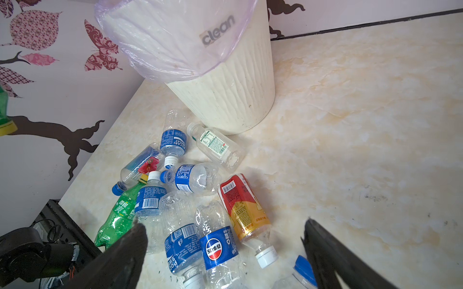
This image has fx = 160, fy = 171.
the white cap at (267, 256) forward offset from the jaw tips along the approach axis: 7.3 centimeters
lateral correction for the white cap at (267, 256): Right
